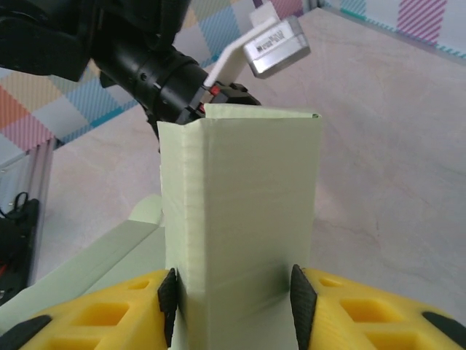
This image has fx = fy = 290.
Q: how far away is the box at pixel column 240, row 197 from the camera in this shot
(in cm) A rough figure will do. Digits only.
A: 8
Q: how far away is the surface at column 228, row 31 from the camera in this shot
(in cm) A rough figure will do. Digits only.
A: 69
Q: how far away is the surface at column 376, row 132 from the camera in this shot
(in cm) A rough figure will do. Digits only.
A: 38
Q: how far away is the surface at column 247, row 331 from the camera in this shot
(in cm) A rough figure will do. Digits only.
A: 9
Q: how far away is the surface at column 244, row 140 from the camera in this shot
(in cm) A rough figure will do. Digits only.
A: 8
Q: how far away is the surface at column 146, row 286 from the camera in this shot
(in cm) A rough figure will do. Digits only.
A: 8
